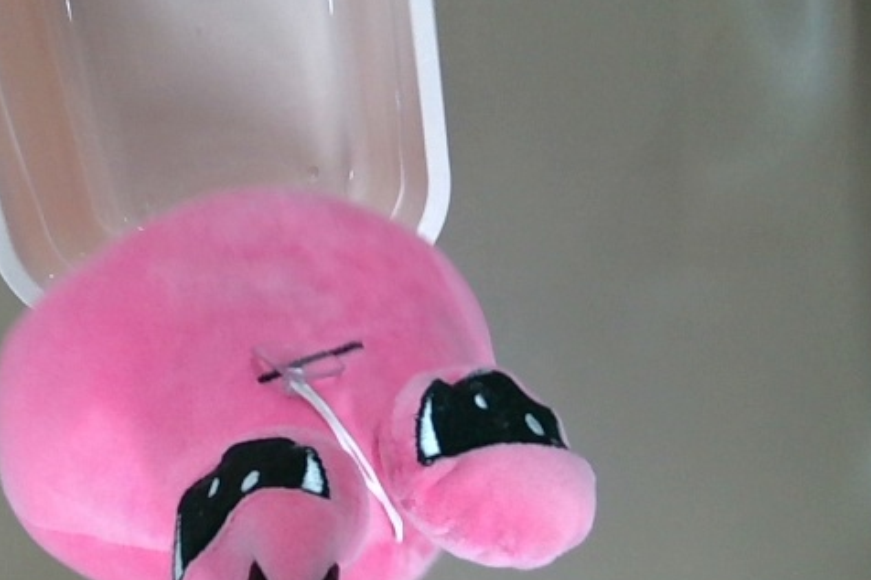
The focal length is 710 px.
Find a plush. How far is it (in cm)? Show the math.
Location: (266, 385)
Opposite edges: (2, 481), (491, 349)
Apparent size = sqrt((491 - 2)^2 + (481 - 349)^2) = 507 px
Actual size: about 15.1 cm
Distance from the camera = focal length * actual size / apparent size = 710 * 15.1 / 507 = 21.1 cm
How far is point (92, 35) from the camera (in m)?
0.454
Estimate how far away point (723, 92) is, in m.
0.517
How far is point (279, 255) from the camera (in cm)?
22.4
